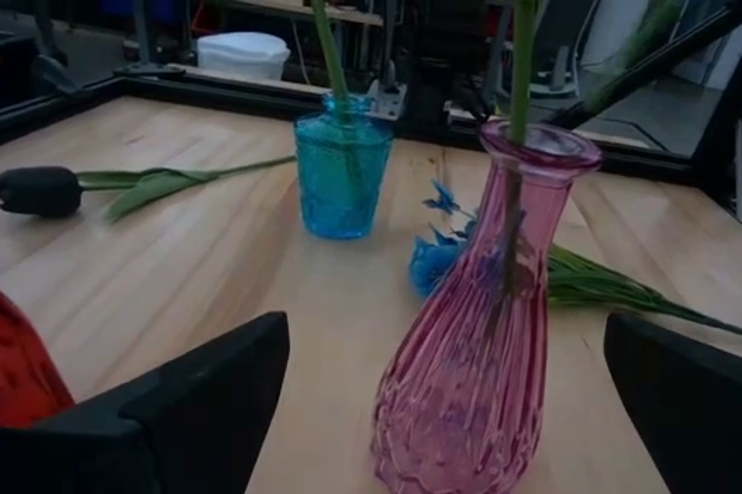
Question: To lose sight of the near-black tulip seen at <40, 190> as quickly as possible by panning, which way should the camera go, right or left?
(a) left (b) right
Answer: (b)

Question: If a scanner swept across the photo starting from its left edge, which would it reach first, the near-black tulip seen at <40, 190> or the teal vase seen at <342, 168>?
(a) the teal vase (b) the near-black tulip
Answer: (b)

